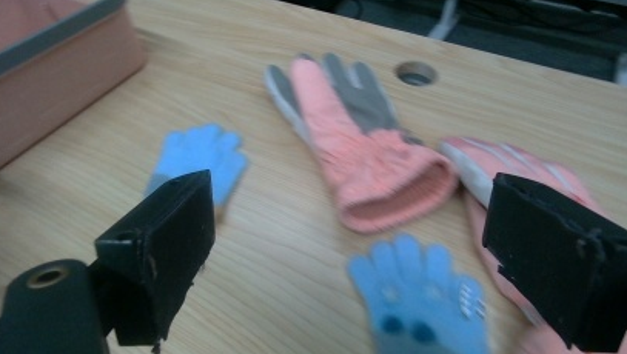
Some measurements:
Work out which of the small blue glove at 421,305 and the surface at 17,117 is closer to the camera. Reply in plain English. In the comparison between the small blue glove at 421,305 and the surface at 17,117, the closer to the camera is the small blue glove at 421,305.
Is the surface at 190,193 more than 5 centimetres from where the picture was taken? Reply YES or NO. YES
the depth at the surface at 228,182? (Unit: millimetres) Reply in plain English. The surface at 228,182 sits 294 millimetres from the camera.
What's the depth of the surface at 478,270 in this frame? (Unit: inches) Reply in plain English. The depth of the surface at 478,270 is 9.6 inches.
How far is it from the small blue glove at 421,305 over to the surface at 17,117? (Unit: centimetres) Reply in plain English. The small blue glove at 421,305 and the surface at 17,117 sit about 37.7 centimetres from each other.
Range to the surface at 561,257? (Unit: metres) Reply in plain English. Looking through the camera, the surface at 561,257 is about 0.068 metres away.
